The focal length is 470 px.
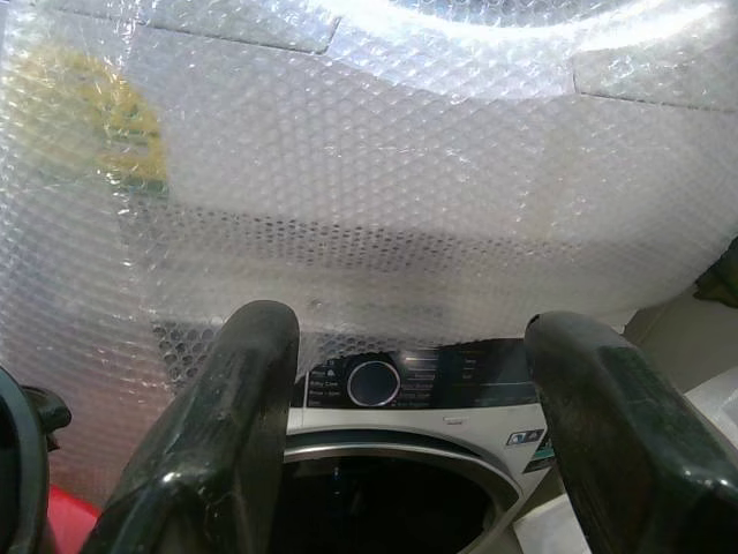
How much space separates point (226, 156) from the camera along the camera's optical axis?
27.1cm

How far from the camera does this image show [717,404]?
434 mm

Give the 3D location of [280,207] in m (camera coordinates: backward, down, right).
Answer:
(-0.297, -0.044, -0.058)

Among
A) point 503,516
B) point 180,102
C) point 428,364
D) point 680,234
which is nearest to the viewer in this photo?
point 180,102

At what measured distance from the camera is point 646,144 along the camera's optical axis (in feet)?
0.98

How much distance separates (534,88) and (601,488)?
0.25 metres

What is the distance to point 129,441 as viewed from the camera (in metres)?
0.35

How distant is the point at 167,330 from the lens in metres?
0.32

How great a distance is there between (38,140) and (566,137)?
12.02 inches

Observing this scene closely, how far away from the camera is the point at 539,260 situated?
35.0 cm

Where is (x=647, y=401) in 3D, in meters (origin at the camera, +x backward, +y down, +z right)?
(-0.065, 0.018, 0.039)

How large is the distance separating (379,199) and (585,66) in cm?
14.2

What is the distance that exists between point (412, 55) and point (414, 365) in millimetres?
287

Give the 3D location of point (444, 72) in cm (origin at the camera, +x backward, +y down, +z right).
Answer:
(-25.8, -11.4, 4.0)

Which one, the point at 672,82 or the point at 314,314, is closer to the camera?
the point at 672,82

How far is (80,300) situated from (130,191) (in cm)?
7.9

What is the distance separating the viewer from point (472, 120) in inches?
10.60

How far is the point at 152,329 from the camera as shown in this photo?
12.27 inches

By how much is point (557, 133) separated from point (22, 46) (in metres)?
0.30

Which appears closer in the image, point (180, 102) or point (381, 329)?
point (180, 102)

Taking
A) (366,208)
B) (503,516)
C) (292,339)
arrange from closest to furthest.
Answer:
(292,339) < (366,208) < (503,516)

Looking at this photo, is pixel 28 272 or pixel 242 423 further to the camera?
pixel 28 272

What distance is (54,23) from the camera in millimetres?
228
